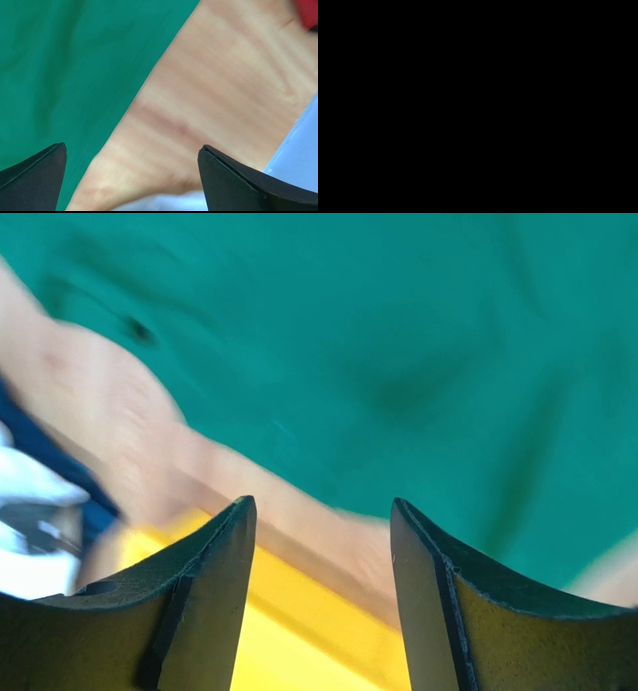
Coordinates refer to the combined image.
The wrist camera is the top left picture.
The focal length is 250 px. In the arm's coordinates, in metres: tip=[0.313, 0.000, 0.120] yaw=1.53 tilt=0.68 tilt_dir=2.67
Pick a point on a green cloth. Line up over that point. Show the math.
Green cloth: pixel (4, 69)
Where the gripper would land: (97, 111)
Error right in the image ≈ -0.080 m
Error up in the image ≈ 0.044 m
Image right, in the arm's axes = (cos(yaw), sin(yaw)) = (cos(1.53), sin(1.53)) = (0.041, 0.999)
Image up, in the arm's axes = (-sin(yaw), cos(yaw)) = (-0.999, 0.041)
Move = error right · image right + error up · image up = -0.080 · (0.041, 0.999) + 0.044 · (-0.999, 0.041) = (-0.047, -0.078) m
Target = tip + move = (0.313, 0.000) + (-0.047, -0.078) = (0.266, -0.078) m
Distance to move = √((-0.047)² + (-0.078)²) = 0.091 m
Lined up before the move (within 0.02 m)? 0.091 ≥ 0.02, so no
